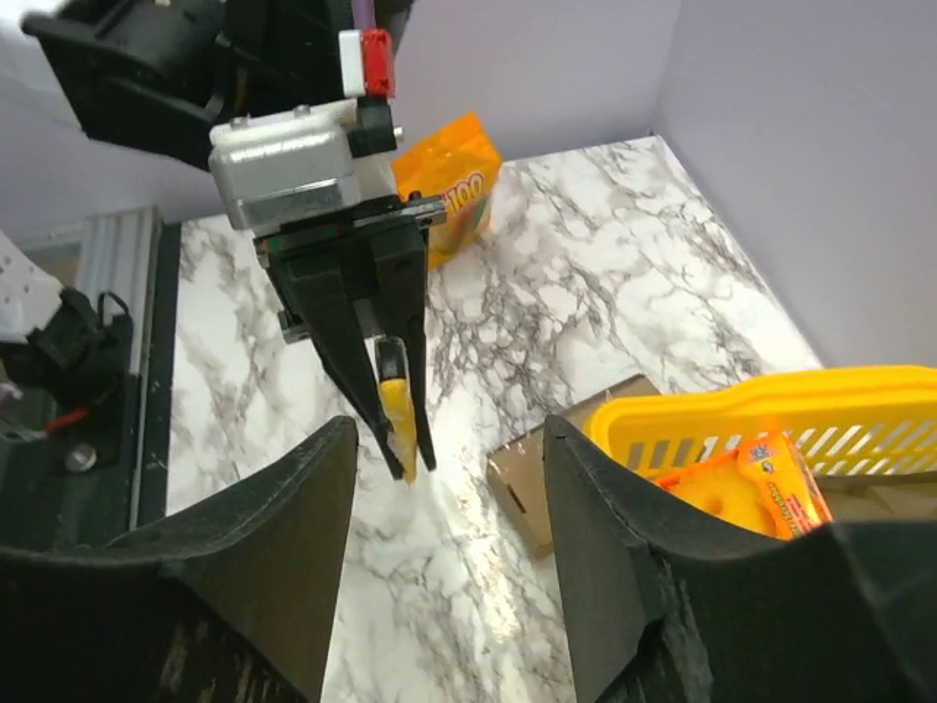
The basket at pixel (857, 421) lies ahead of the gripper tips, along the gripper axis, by 0.116 m.
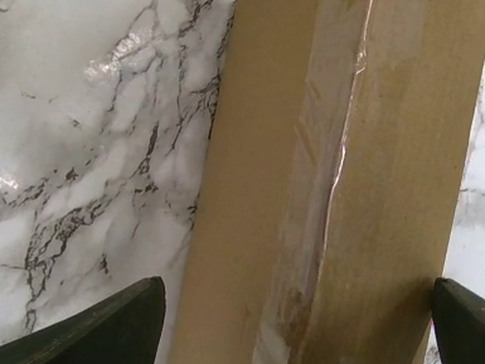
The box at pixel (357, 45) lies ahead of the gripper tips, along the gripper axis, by 0.030 m.
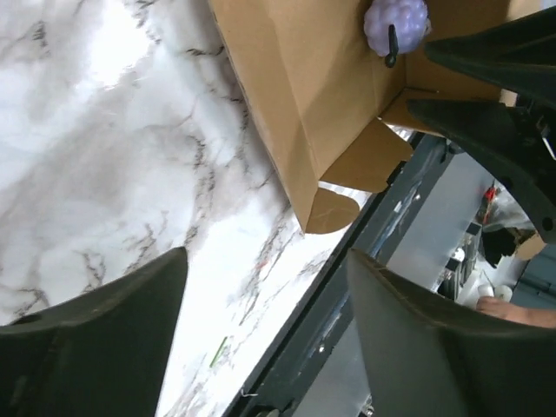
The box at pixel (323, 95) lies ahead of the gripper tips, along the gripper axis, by 0.137 m.
